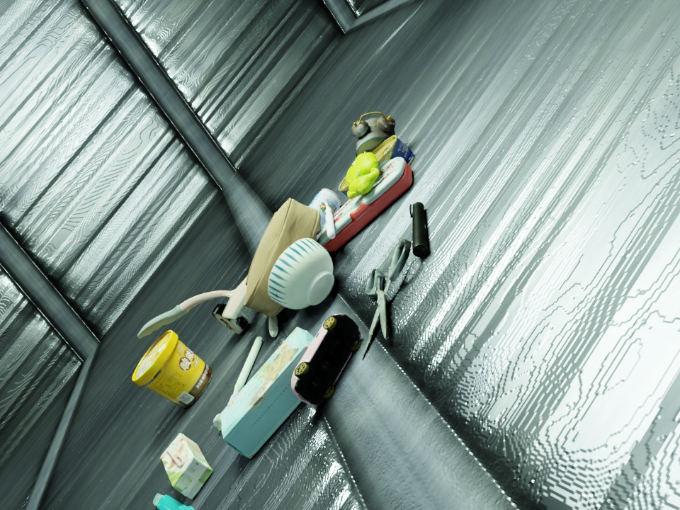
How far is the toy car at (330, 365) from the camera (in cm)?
81.8
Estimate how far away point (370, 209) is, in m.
1.10
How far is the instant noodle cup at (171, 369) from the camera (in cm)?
124.6
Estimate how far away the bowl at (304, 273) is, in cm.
102.7
